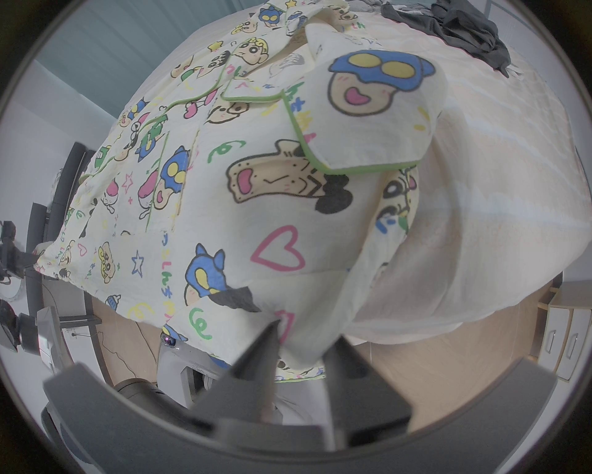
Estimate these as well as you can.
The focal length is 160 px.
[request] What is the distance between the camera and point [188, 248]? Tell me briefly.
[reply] From the lens, point [188, 248] is about 8.9 cm away.
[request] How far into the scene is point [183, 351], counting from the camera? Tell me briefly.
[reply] From where the picture was taken, point [183, 351] is about 25.7 cm away.
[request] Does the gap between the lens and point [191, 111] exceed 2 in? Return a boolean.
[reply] True
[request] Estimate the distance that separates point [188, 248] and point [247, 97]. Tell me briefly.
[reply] Point [188, 248] and point [247, 97] sit about 9.9 cm from each other.
